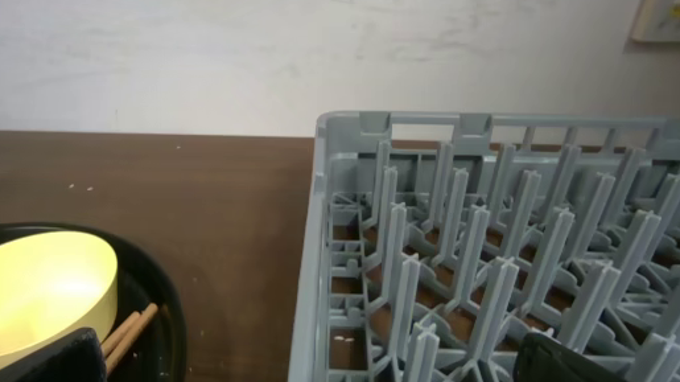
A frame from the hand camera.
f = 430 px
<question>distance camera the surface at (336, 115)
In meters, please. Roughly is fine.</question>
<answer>0.42 meters</answer>
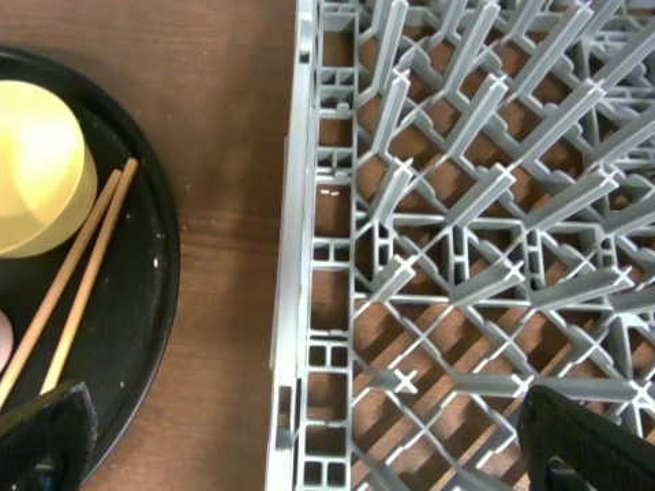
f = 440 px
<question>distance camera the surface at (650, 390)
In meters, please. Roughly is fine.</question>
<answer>0.26 meters</answer>
